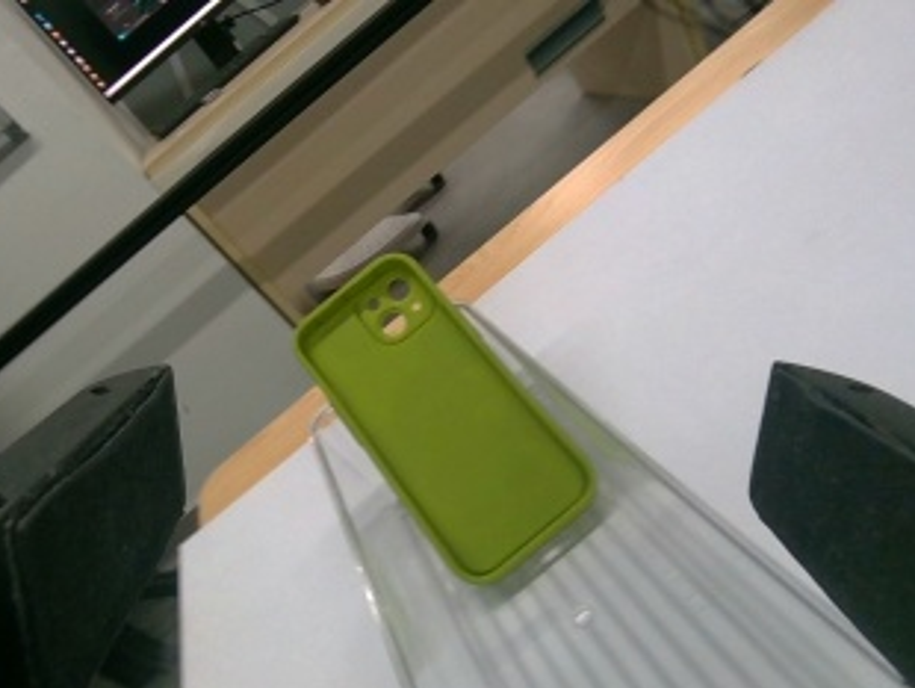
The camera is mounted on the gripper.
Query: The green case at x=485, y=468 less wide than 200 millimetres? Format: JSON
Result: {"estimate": true}
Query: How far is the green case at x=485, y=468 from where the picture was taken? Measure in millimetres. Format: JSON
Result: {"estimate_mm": 288}
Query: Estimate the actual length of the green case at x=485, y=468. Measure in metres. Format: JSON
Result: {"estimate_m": 0.152}
